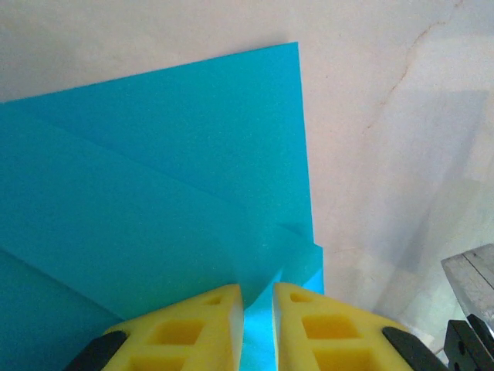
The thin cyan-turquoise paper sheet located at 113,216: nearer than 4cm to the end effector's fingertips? No.
